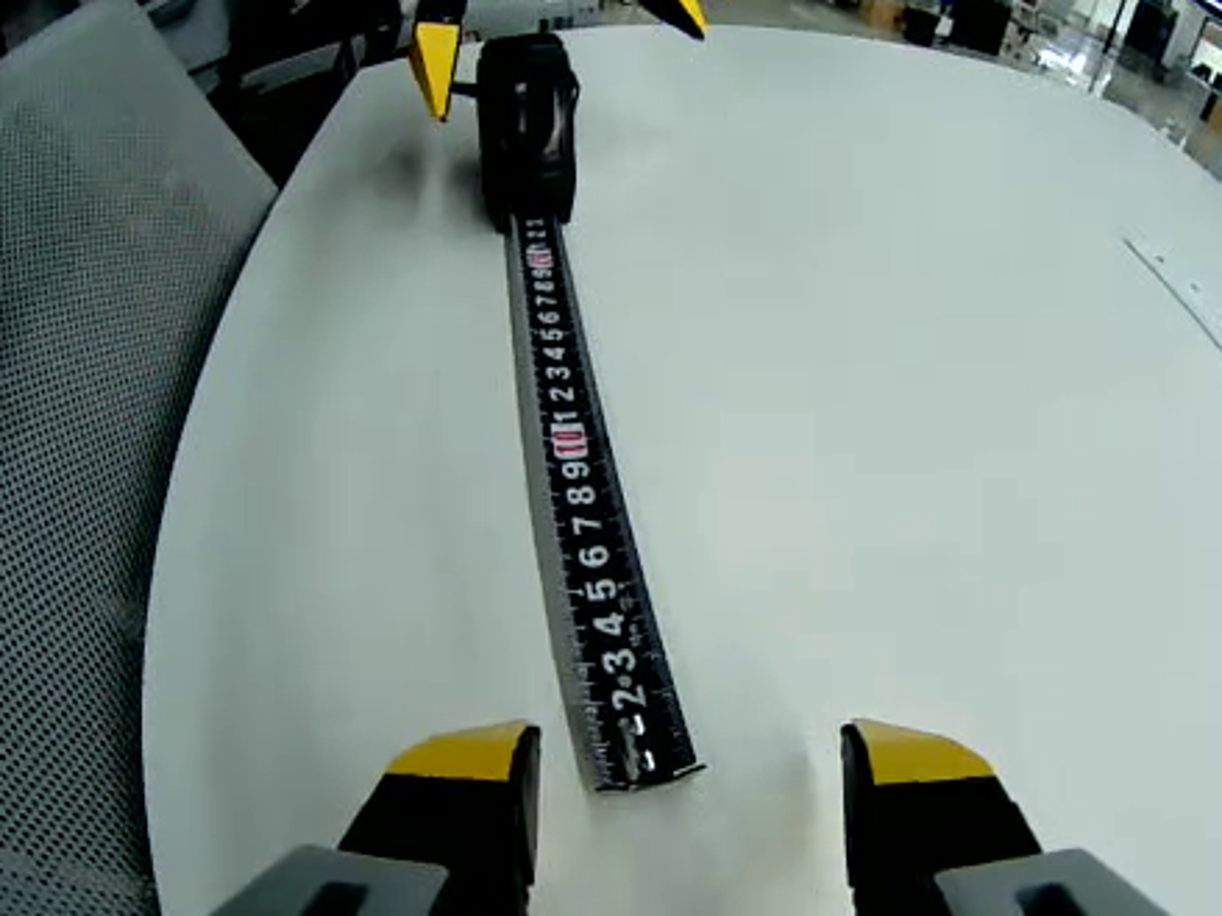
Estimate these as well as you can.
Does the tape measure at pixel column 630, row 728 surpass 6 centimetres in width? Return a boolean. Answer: false
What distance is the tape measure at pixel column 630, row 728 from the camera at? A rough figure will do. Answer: 13 centimetres
